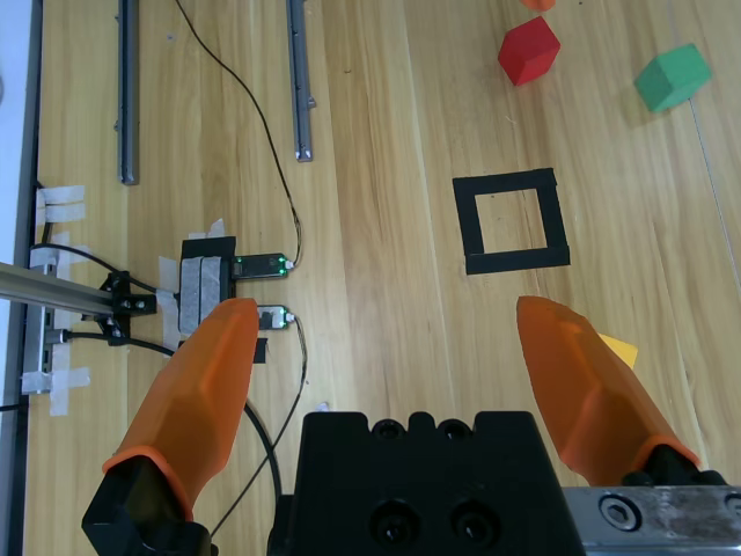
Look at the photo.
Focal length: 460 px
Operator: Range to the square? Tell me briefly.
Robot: About 0.462 meters.
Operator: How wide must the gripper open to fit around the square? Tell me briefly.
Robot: Best guess: 0.103 meters.
